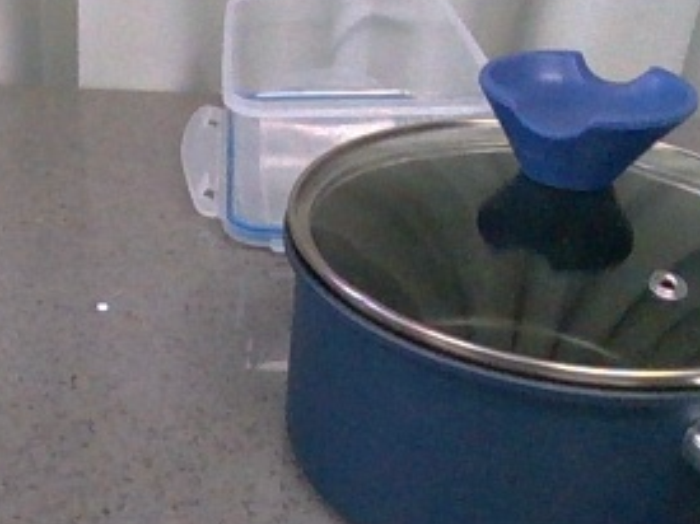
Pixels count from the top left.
What is the distance between the surface at column 482, row 21 and the surface at column 375, row 400, measured point to point (inches)? Roughly is fine.
17 inches
What's the camera depth reading for the surface at column 375, row 400 (inches)? Roughly is fine.
12 inches
By what amount is the surface at column 171, row 281 deeper than the surface at column 375, row 309 (inches)? Roughly is fine.
7 inches
please estimate depth for the surface at column 217, row 21
Measure in inches. Roughly is fine.
27 inches
